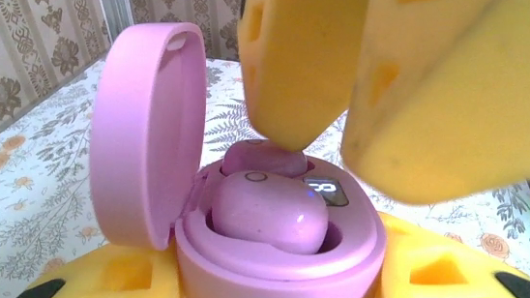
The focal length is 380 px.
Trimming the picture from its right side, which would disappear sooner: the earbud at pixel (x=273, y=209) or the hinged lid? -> the earbud
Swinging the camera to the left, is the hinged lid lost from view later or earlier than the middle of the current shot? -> later
